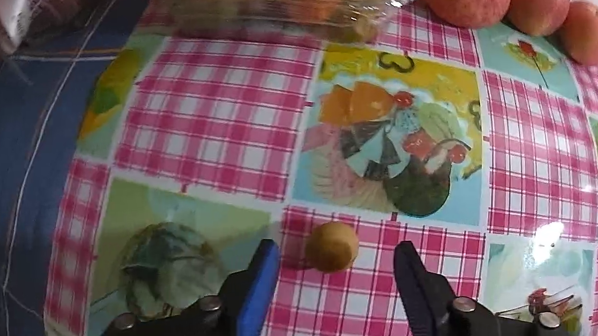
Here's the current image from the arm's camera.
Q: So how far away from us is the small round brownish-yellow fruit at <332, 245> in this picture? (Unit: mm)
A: Depth: 138 millimeters.
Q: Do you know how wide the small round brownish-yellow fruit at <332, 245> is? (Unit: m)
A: Around 0.025 meters across.
